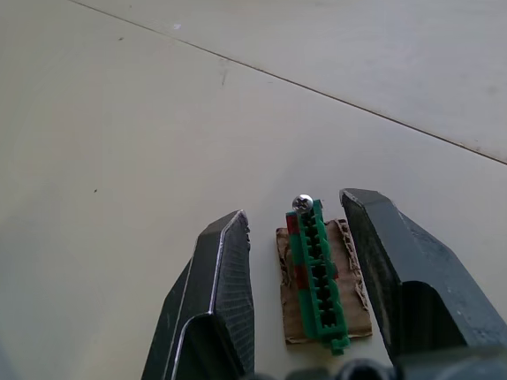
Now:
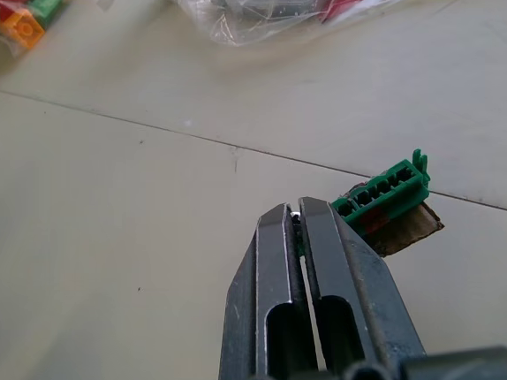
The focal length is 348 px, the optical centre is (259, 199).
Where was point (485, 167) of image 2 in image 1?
[488, 120]
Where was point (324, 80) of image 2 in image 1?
[335, 7]
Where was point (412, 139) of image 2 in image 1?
[419, 80]
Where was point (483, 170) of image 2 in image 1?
[485, 122]
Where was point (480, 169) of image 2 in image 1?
[483, 121]
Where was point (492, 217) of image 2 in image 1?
[486, 169]
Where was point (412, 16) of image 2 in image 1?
out of view
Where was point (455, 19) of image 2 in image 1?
out of view
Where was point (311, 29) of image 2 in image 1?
out of view
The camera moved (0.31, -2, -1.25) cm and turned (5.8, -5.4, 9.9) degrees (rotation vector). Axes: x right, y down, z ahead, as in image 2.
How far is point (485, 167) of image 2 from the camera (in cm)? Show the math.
Match in image 1: (488, 120)
Lens distortion: small
Corrected for the turn = (488, 120) rotated by (-5.8, 5.4, -9.9) degrees = (516, 110)
Parallax in y = 110 - 167 = -57 px
Pixels from centre = 110 - 199 = -89 px
Depth = (focal length * move down - pixels from centre * move ahead) / parallax = (348 * (-2) - (-89) * (-1.25)) / (-57) = (-696 - 111.25) / (-57) = -807.25 / (-57) = 14.2 cm
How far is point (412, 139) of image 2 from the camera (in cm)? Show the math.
Match in image 1: (419, 80)
Lens distortion: small
Corrected for the turn = (419, 80) rotated by (-5.8, 5.4, -9.9) degrees = (434, 85)
Parallax in y = 85 - 139 = -54 px
Pixels from centre = 85 - 199 = -114 px
Depth = (focal length * move down - pixels from centre * move ahead) / parallax = (348 * (-2) - (-114) * (-1.25)) / (-54) = (-696 - 142.5) / (-54) = -838.5 / (-54) = 15.5 cm
